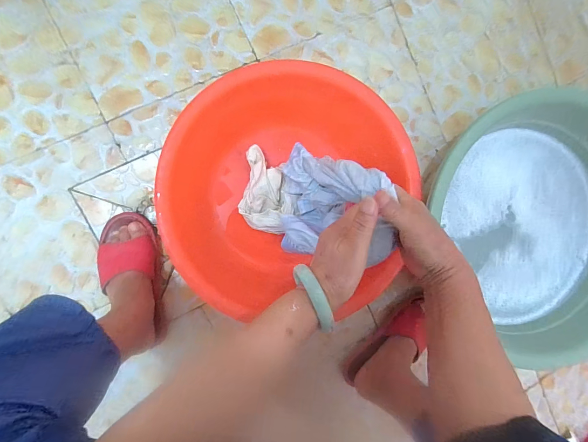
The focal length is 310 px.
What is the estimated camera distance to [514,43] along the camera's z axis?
66.4cm

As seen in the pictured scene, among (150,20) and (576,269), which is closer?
(150,20)

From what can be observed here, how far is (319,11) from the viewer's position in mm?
600

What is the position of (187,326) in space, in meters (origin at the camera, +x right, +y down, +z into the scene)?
(-0.206, 0.204, 0.595)

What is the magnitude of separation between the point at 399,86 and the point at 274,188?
1.126ft

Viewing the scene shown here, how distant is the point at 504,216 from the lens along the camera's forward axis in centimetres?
58.6

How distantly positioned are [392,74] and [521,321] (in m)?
0.56

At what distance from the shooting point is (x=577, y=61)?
69.0cm

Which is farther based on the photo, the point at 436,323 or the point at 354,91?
the point at 354,91

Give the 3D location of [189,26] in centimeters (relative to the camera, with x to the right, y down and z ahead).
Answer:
(-19.3, -35.6, 56.6)

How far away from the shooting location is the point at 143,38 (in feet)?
1.82

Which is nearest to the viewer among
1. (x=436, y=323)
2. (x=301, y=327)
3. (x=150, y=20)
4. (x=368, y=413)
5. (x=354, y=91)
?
(x=301, y=327)

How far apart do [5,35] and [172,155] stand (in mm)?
387

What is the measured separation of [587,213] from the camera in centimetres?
61.8

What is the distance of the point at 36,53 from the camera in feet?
1.74

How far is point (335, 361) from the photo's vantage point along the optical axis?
2.088 feet

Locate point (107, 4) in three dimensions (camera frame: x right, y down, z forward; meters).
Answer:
(-0.330, -0.381, 0.543)

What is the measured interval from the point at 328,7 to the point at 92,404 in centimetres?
71.5

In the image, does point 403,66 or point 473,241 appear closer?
point 473,241

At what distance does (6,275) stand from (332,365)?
24.60 inches

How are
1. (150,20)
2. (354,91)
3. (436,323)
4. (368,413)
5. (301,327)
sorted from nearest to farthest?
(301,327) → (436,323) → (354,91) → (150,20) → (368,413)

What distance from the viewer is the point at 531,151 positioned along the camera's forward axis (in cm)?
58.2

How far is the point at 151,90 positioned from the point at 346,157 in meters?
0.38
